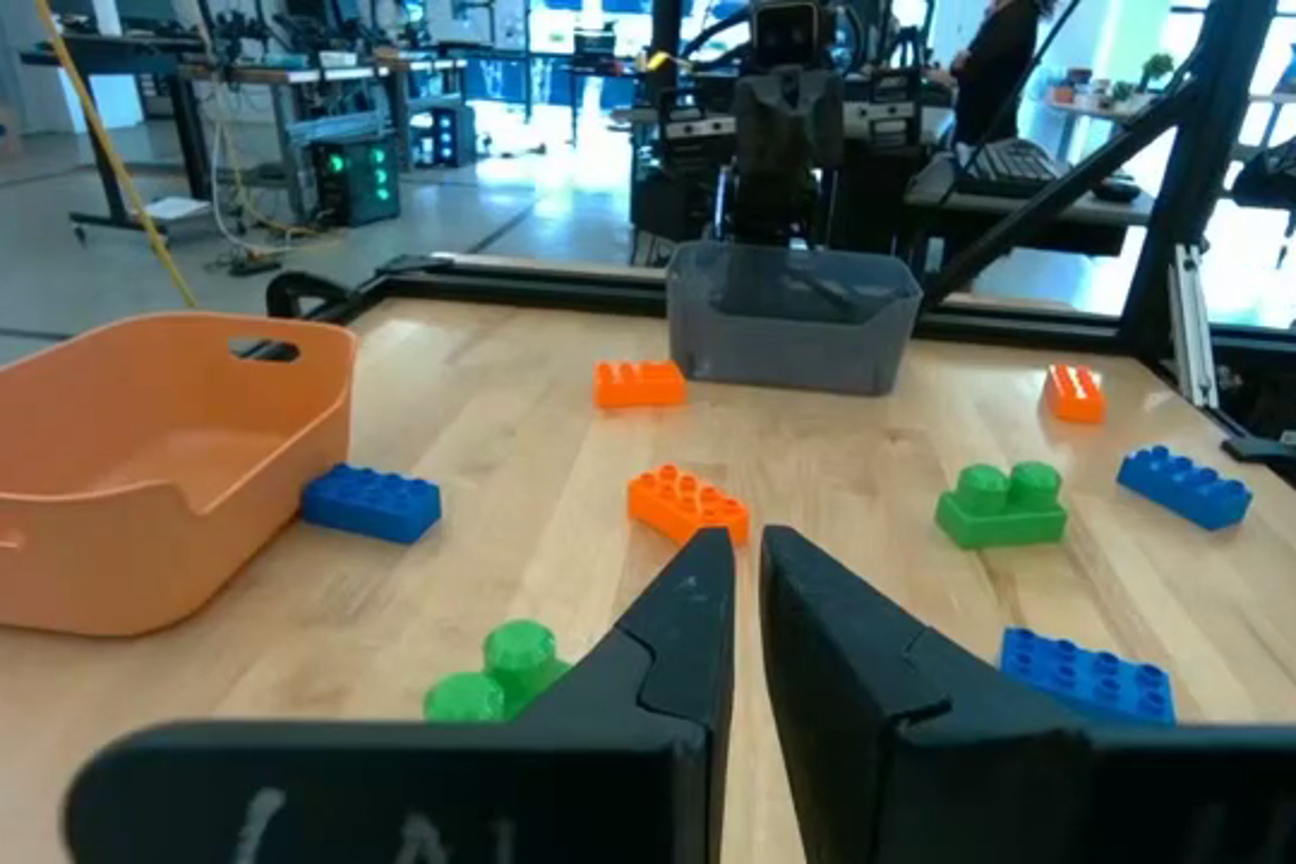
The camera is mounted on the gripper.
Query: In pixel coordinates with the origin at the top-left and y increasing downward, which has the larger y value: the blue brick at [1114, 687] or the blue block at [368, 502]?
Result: the blue brick
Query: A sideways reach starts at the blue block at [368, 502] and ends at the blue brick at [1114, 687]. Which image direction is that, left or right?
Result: right
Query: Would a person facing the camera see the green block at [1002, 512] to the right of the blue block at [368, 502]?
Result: no
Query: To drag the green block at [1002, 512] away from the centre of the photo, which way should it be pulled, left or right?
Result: right
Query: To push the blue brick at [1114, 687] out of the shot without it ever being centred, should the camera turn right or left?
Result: left
